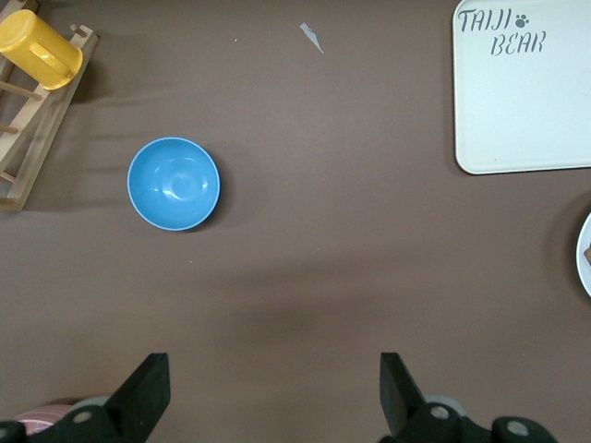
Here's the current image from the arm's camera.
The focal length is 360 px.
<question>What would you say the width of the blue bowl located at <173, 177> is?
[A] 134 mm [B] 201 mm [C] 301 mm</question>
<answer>A</answer>
